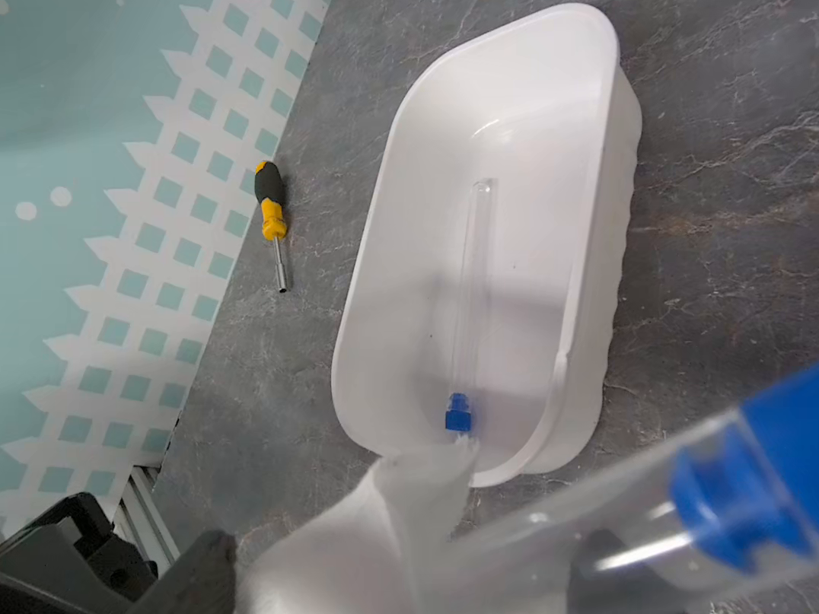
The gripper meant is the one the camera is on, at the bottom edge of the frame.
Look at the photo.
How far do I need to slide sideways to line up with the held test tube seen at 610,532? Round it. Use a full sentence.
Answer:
Lining my fingers up with the held test tube seen at 610,532 takes a sideways move of 3 centimetres right.
